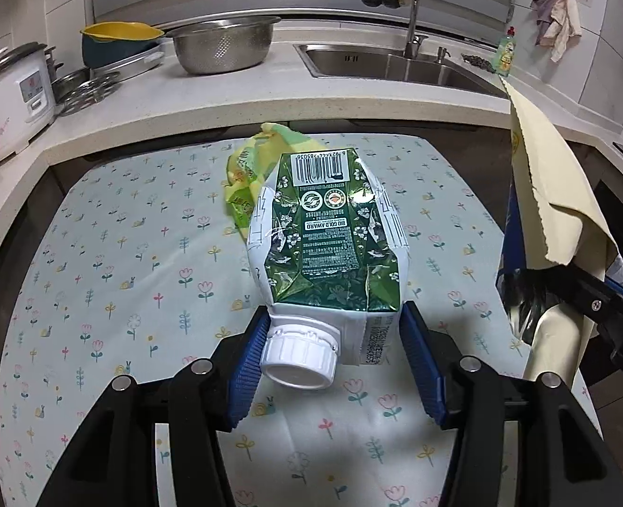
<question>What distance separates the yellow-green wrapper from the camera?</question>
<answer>27.4 centimeters.</answer>
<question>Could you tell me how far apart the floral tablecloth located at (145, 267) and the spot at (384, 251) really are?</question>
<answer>27.7 centimeters.</answer>
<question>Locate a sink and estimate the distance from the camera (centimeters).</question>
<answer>(399, 64), 79.0 centimeters</answer>
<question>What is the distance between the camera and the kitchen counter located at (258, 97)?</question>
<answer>41.9 centimeters.</answer>
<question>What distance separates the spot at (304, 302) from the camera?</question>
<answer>10.6 centimeters.</answer>
